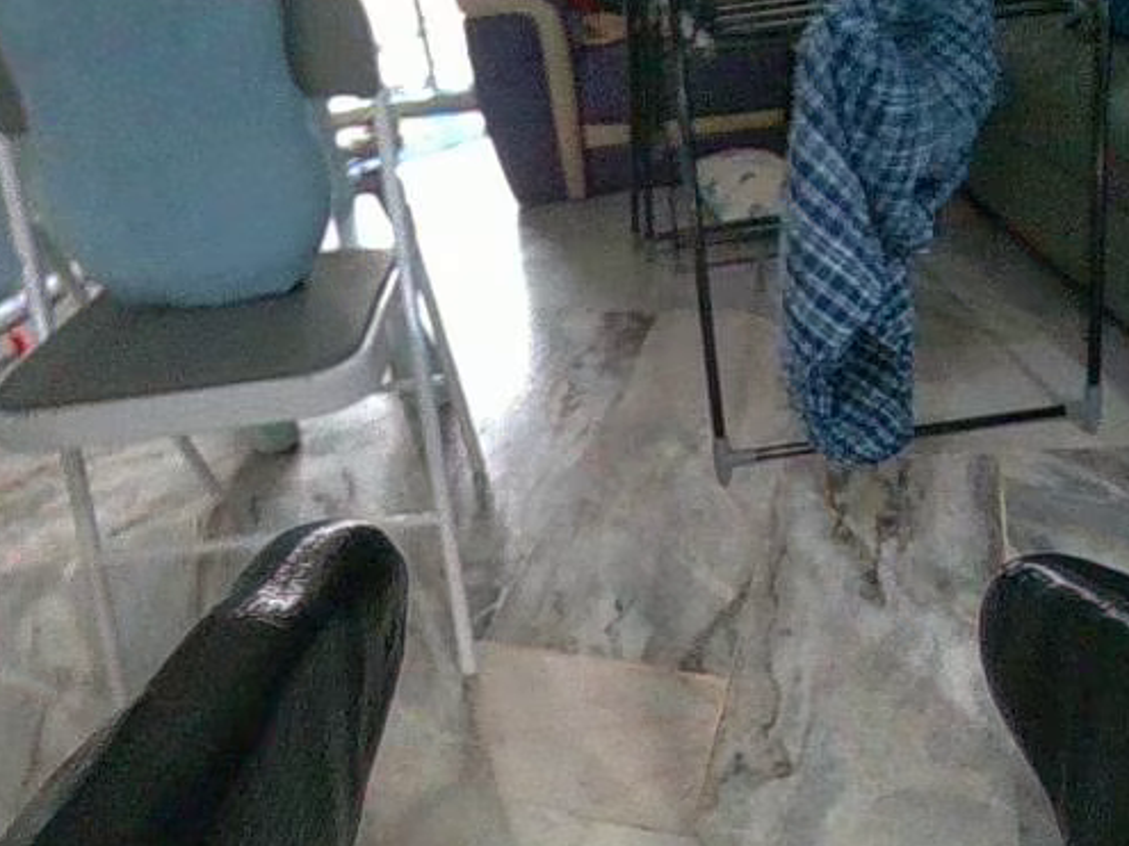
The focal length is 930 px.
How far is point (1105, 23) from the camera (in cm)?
110.5
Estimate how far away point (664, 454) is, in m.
1.29
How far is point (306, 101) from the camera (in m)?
0.92
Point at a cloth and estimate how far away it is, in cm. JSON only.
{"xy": [897, 60], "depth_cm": 63.3}
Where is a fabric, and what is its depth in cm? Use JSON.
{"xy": [172, 128], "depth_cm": 86.3}
